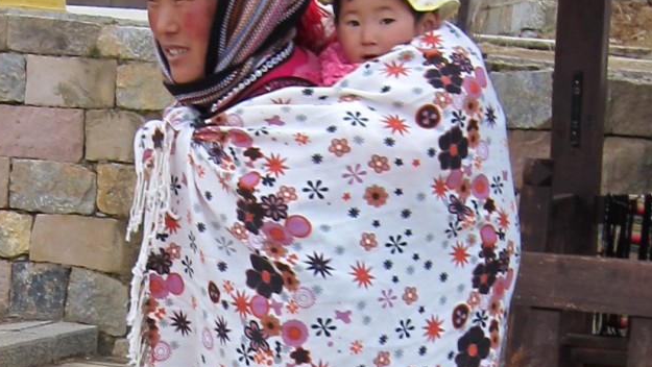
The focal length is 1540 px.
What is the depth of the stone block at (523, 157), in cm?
647.7
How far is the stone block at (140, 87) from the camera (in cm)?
731.6
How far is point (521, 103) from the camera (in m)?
6.438
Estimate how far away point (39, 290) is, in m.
7.625
